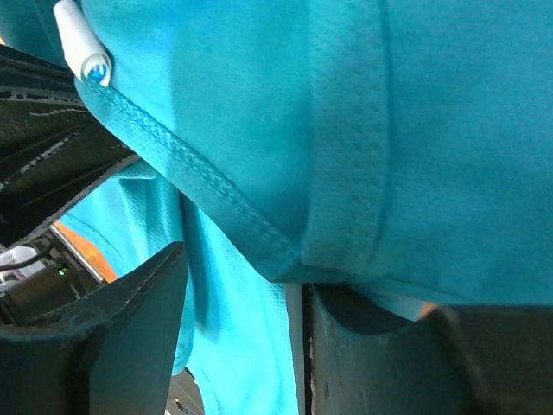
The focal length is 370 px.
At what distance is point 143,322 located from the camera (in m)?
0.09

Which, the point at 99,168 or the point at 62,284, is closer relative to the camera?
the point at 99,168

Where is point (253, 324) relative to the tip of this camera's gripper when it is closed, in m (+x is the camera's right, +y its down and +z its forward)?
(0.007, 0.034, 0.014)

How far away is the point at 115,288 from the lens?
0.09 m

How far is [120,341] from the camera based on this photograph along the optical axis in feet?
0.24

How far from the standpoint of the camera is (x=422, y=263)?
0.09 metres

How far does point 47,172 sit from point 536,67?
0.466ft

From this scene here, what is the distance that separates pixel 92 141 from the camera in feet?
0.43

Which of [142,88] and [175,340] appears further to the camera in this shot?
[175,340]

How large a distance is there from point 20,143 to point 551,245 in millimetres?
148

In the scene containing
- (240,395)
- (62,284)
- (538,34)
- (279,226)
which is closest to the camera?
(538,34)

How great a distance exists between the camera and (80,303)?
0.278 feet

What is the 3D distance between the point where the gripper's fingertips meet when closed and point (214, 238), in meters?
0.01

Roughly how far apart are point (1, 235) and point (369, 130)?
4.96 inches

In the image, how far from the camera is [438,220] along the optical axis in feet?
0.26

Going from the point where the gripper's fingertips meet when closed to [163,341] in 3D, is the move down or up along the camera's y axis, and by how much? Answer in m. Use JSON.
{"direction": "down", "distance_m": 0.022}

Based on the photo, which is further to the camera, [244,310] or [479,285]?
[244,310]

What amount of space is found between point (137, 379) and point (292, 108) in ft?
0.23

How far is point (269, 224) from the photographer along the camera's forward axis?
0.307ft

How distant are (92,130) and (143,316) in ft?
0.25

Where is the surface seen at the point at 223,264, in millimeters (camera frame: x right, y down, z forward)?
(-23, 24, 156)

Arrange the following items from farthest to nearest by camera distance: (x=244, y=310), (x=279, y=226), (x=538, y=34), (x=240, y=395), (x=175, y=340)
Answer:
(x=240, y=395), (x=244, y=310), (x=175, y=340), (x=279, y=226), (x=538, y=34)

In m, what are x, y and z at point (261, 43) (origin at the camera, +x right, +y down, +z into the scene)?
(-0.003, -0.034, 0.078)

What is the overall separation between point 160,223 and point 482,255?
125mm

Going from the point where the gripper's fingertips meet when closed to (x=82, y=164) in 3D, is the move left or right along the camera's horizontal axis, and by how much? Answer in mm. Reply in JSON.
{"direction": "left", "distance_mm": 57}

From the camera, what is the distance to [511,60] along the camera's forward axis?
6.5 centimetres

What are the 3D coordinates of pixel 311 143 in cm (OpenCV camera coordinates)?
(0.7, -1.4, 8.2)
